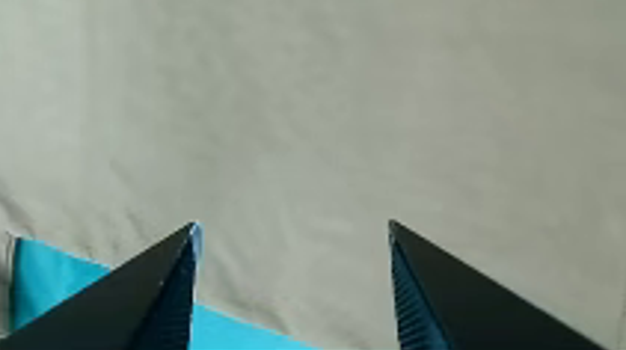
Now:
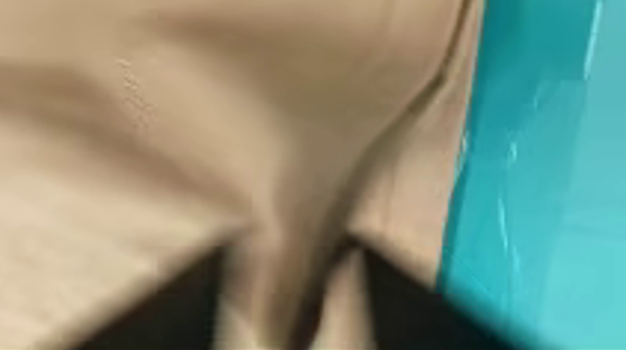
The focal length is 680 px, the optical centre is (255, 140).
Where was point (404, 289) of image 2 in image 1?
on the gripper
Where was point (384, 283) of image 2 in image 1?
on the gripper
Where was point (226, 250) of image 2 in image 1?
on the gripper
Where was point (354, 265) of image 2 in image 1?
on the gripper
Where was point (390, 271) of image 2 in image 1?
on the gripper
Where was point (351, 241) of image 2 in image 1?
on the gripper
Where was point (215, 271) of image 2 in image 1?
on the gripper
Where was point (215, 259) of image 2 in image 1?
on the gripper
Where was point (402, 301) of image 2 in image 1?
on the gripper
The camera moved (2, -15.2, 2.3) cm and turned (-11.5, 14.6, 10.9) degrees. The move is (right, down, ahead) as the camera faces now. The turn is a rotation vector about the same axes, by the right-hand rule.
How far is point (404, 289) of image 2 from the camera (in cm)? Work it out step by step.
Same point in image 1: it moves with the camera, so can't triangulate
Depth by eye ≈ 12.5 cm
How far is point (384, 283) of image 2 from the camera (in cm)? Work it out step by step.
Same point in image 1: it moves with the camera, so can't triangulate
Depth by eye ≈ 12.7 cm
